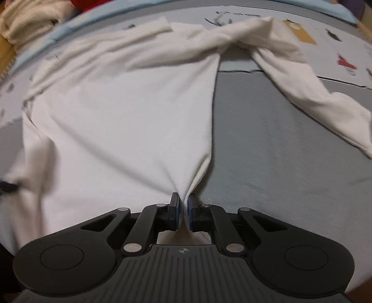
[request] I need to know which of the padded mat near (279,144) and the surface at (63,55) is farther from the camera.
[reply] the surface at (63,55)
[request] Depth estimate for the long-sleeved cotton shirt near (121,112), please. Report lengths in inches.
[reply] ~9.1 in
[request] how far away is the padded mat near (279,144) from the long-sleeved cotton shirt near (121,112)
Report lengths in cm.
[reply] ~21.6 cm
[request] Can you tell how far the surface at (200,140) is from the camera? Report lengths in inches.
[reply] ~7.7 in
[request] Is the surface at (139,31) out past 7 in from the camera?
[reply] yes
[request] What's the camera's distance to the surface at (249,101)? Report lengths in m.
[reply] ~0.220 m
